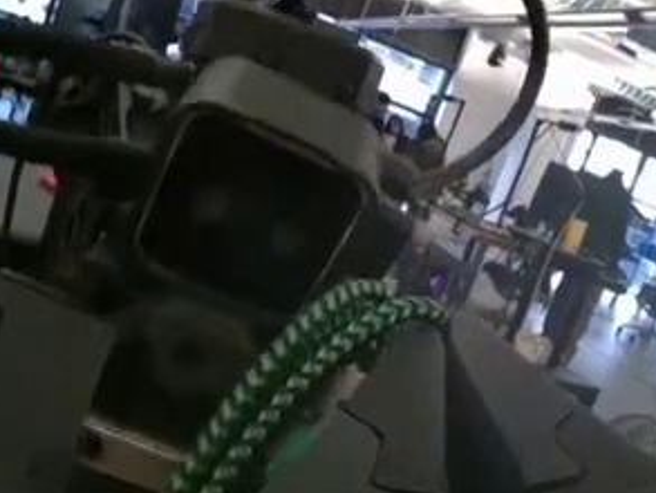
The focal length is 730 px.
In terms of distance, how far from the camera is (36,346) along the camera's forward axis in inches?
5.16

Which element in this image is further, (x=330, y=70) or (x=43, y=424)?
(x=330, y=70)

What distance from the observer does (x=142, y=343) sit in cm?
16.1

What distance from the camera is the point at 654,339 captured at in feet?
16.595

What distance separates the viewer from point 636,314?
503.3 cm

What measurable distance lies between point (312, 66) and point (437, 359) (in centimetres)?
13.9

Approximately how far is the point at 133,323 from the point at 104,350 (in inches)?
1.00

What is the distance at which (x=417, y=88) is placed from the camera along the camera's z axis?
544.3 centimetres

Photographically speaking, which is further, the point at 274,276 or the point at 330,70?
the point at 330,70

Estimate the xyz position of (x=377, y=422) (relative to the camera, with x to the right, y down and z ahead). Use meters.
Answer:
(0.005, 0.017, 0.072)

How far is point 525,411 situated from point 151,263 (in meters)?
0.107

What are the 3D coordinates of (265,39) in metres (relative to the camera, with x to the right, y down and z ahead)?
(-0.018, -0.059, 0.207)

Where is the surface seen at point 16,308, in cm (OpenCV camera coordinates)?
(-5.5, 1.1, 13.2)

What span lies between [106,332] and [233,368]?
0.120 feet

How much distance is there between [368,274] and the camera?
0.170 metres

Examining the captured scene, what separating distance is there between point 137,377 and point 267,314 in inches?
1.23

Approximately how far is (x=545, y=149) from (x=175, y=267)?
5229mm

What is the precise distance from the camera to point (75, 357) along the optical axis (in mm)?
133

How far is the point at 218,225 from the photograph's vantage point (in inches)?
6.38

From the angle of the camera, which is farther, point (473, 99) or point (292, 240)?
point (473, 99)

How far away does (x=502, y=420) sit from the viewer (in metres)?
0.073

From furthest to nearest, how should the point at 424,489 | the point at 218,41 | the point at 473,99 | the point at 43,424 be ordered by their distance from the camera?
1. the point at 473,99
2. the point at 218,41
3. the point at 43,424
4. the point at 424,489

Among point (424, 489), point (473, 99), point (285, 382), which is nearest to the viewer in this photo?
point (424, 489)
